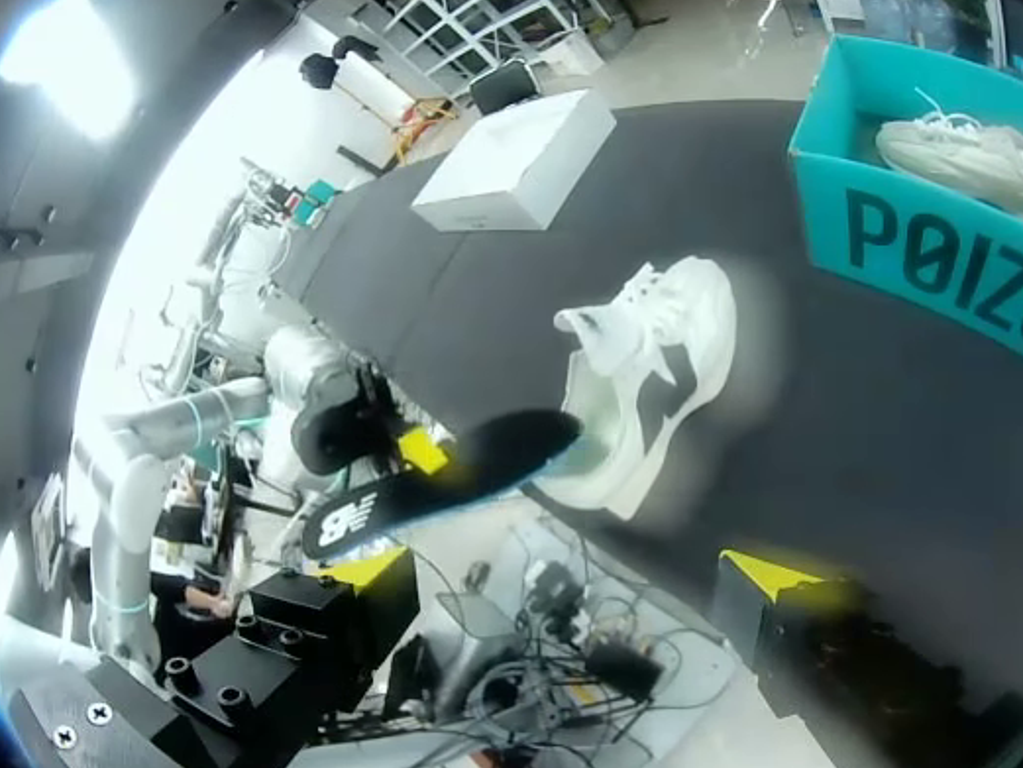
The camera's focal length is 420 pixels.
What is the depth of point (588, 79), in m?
2.43
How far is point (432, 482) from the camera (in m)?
0.31
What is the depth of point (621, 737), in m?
0.79
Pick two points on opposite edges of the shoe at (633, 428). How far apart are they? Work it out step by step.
Real size ~ 25.2 cm
Opposite edges: (624, 519), (652, 266)
Size in the image = sqrt((652 - 624)**2 + (519 - 266)**2) = 255 px
